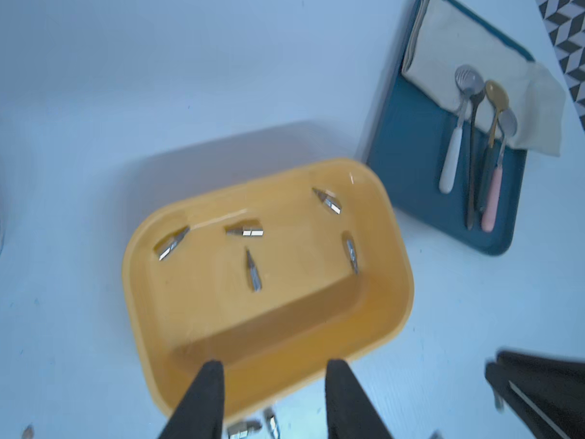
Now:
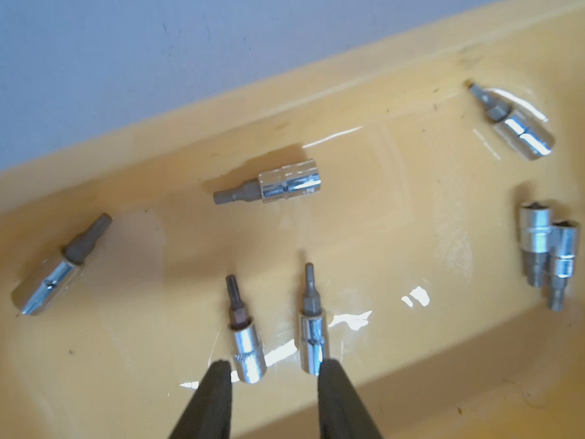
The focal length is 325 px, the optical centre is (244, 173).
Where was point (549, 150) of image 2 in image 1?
[341, 211]
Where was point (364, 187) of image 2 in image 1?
[276, 224]
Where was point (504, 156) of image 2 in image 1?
[328, 214]
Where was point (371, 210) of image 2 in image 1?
[280, 233]
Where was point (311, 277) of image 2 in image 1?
[258, 257]
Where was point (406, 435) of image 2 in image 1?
[302, 335]
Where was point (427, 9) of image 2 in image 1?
[294, 163]
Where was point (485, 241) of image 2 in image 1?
[327, 248]
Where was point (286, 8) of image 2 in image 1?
[246, 161]
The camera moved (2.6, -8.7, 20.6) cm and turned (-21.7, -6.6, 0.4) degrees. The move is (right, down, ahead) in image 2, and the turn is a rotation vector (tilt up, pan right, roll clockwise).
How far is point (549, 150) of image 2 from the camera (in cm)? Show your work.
In image 1: (341, 211)
Lens distortion: small
Without the rotation = (341, 211) rotated by (21.7, 6.6, -0.4) degrees = (387, 84)
Shift in x = 387 − 549 = -162 px
Pixels from centre = 387 − 244 = 143 px
Depth = (focal length × move right − pixels from centre × move ahead) / shift = (325 × 2.6 − 143 × 20.6) / (-162) = (845 − 2945.8) / (-162) = -2100.8 / (-162) = 13.0 cm
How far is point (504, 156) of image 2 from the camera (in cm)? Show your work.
In image 1: (328, 214)
Lens distortion: small
Without the rotation = (328, 214) rotated by (21.7, 6.6, -0.4) degrees = (372, 87)
Shift in x = 372 − 504 = -132 px
Pixels from centre = 372 − 244 = 128 px
Depth = (focal length × move right − pixels from centre × move ahead) / shift = (325 × 2.6 − 128 × 20.6) / (-132) = (845 − 2636.8) / (-132) = -1791.8 / (-132) = 13.6 cm
